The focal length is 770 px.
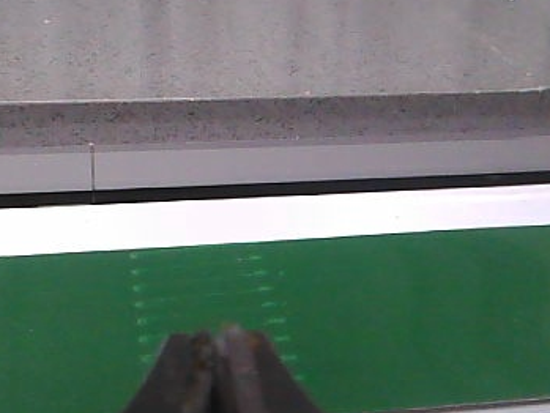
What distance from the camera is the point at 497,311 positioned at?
1.474 feet

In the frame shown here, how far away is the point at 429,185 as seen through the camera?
71.0 centimetres

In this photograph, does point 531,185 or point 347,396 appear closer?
point 347,396

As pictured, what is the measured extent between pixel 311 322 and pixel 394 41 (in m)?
0.404

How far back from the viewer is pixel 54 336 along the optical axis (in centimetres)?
40.2

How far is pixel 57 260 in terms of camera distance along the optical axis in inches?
18.07

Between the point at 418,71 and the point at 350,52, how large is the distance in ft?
0.223

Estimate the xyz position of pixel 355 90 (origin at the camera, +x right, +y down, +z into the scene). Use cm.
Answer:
(6.6, -9.6, 64.5)

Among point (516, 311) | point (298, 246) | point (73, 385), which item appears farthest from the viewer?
point (298, 246)

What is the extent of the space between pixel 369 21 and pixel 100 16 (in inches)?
10.79

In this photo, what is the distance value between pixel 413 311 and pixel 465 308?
3.1cm

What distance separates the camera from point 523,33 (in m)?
0.796

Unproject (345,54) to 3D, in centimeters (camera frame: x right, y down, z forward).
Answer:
(6.4, -13.9, 71.5)

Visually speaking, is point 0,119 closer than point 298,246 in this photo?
No

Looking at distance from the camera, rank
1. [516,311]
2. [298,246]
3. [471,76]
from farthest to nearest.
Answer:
[471,76] > [298,246] > [516,311]

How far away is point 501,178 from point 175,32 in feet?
1.091

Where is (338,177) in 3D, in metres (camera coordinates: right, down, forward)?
(0.055, -0.026, 0.686)

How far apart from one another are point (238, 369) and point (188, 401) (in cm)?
1.1

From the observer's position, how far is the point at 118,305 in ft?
1.406

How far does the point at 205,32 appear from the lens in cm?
74.5

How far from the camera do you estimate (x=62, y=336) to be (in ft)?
1.322

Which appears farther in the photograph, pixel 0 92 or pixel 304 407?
pixel 0 92

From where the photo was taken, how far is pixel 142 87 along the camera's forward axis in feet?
2.037
